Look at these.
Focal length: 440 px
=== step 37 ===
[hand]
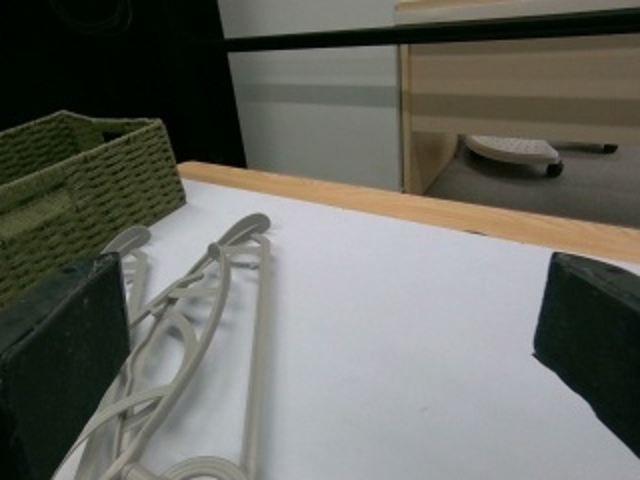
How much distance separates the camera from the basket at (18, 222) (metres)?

0.43

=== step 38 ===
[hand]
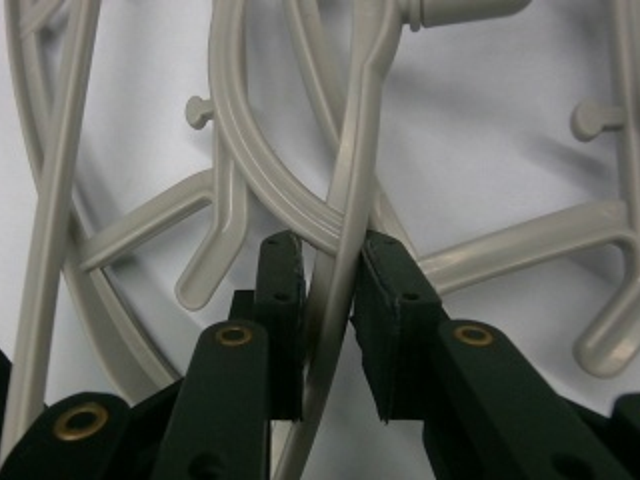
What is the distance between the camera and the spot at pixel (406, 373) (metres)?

0.08

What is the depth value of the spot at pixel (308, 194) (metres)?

0.09

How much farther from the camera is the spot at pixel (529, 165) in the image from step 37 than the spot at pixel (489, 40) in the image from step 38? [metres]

1.79

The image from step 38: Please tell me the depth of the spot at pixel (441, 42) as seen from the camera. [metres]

0.14

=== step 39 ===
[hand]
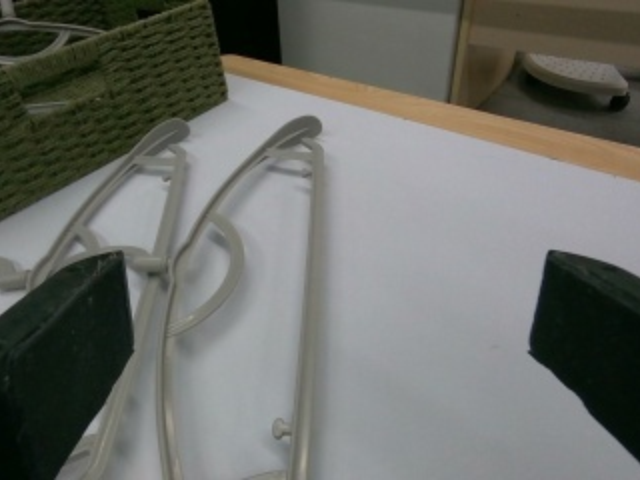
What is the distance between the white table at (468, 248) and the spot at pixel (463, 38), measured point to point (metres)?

1.31

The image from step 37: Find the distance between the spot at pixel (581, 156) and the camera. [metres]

1.92

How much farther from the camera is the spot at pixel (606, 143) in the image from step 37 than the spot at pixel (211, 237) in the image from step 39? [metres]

0.96

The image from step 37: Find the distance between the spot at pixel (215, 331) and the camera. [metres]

0.37

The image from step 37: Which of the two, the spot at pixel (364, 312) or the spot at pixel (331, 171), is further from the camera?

spot at pixel (331, 171)

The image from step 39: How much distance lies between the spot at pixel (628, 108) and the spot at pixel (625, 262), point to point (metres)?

1.70

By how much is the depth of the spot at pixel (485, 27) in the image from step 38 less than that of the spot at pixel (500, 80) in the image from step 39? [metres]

1.71

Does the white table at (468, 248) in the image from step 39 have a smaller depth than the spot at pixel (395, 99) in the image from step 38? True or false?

false

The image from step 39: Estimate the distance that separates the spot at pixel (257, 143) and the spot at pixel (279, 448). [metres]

0.32

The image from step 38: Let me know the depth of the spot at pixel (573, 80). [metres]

0.13

